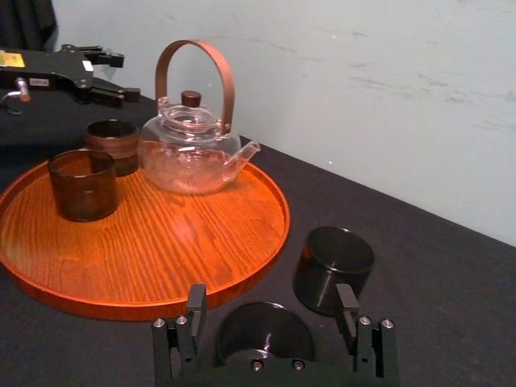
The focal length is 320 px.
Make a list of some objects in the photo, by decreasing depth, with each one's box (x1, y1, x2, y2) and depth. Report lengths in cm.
- dark glass cup: [85, 119, 139, 177]; 41.2 cm
- clear glass teapot: [139, 40, 260, 194]; 40.2 cm
- dark glass cup: [293, 227, 374, 316]; 33.6 cm
- dark glass cup: [48, 149, 119, 222]; 32.4 cm
- round wooden tray: [0, 163, 289, 320]; 31.7 cm
- dark glass cup: [215, 302, 315, 364]; 24.2 cm

